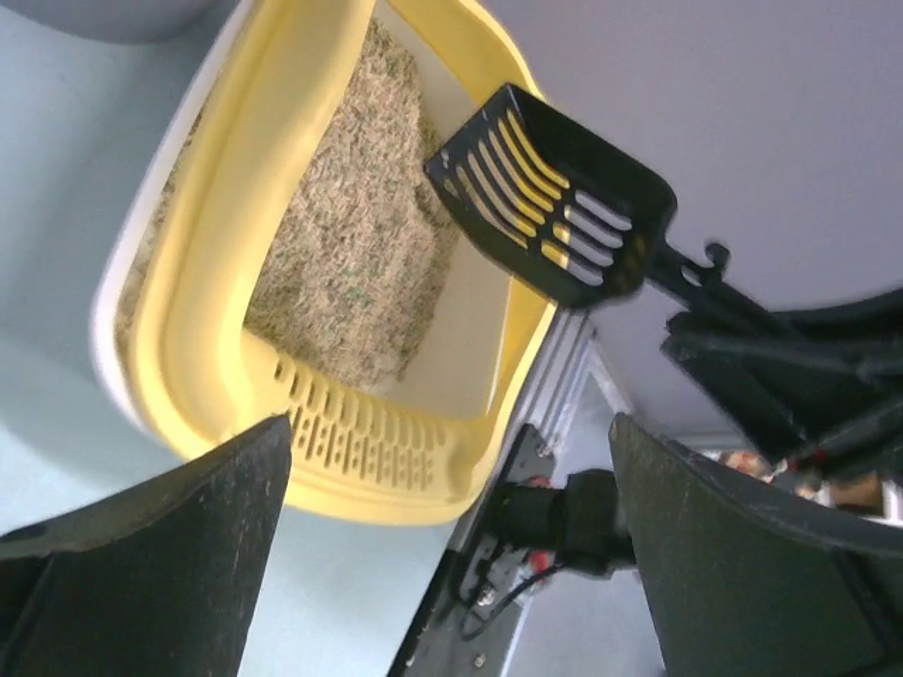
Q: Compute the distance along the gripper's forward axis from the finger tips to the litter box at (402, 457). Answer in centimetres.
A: 8.5 cm
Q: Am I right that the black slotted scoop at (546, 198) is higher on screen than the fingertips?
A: yes
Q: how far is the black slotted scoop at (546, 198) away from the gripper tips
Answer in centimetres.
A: 17.0 cm
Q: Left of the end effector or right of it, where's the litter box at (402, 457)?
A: left
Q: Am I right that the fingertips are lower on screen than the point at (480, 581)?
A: no
